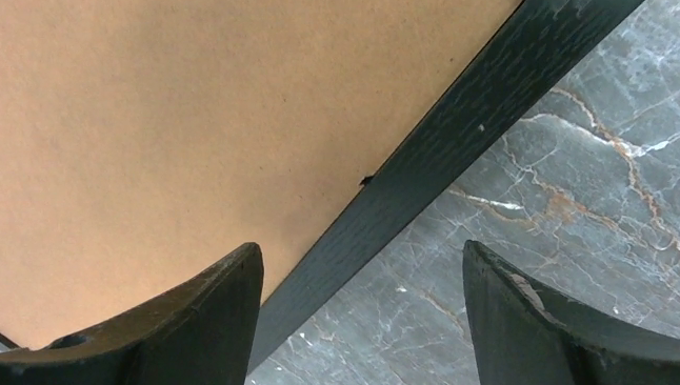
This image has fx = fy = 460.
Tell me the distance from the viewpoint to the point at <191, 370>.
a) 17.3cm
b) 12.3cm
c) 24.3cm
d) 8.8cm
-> d
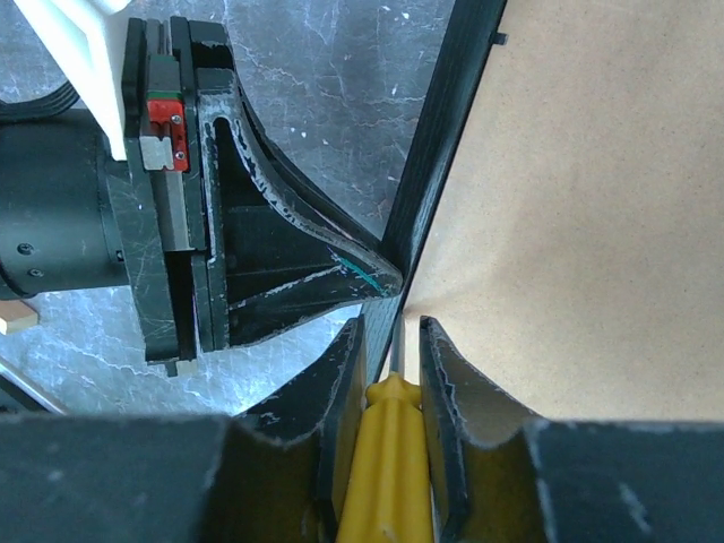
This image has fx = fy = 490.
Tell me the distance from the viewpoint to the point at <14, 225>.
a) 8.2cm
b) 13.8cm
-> b
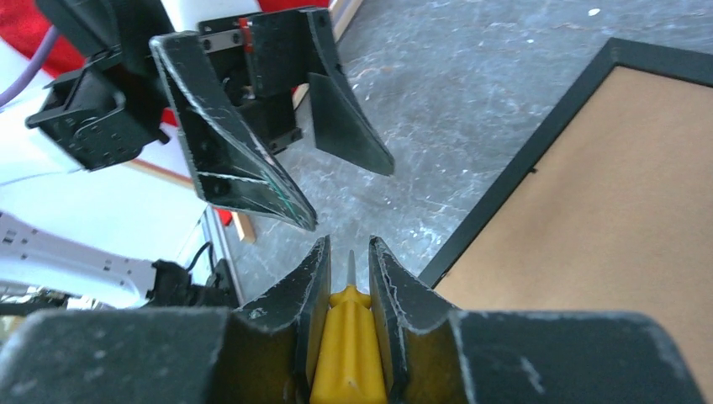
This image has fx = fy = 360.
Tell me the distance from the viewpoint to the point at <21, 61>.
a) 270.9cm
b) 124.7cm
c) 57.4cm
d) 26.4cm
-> c
